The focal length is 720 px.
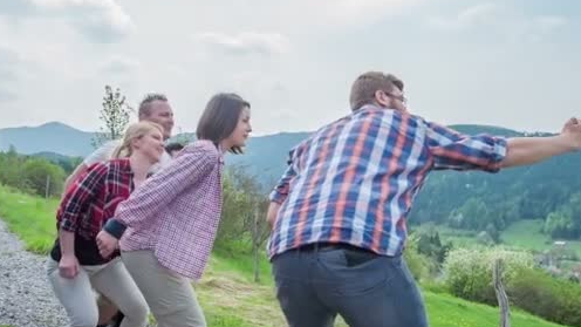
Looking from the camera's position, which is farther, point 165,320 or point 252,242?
point 252,242

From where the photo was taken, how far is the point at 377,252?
2.76 metres

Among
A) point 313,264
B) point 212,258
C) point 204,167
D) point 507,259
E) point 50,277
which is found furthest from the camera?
point 507,259

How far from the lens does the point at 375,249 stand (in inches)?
109

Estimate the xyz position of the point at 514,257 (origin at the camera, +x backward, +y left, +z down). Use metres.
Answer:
(-70.78, -22.18, 9.27)

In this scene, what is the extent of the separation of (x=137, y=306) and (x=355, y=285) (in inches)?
99.9

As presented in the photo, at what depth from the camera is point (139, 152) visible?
476 centimetres

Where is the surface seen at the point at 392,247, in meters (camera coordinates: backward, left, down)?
(-2.80, -0.40, 0.33)

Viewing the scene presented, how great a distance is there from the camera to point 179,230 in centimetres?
394

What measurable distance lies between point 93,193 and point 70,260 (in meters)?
0.44

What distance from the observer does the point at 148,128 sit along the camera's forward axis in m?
4.72

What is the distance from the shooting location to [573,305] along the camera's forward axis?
58.5 metres

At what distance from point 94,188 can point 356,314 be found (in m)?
2.40

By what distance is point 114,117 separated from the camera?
1053 inches

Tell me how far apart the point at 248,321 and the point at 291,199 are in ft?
23.4

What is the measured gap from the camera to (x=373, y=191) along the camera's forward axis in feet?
9.40

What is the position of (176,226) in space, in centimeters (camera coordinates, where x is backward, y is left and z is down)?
(-394, 63, 35)

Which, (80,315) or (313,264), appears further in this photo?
(80,315)

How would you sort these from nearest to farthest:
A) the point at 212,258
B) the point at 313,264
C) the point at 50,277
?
the point at 313,264
the point at 50,277
the point at 212,258

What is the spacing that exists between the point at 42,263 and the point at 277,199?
11.0 meters

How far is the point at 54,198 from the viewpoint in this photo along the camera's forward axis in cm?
5302

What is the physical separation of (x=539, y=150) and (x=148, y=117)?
354cm
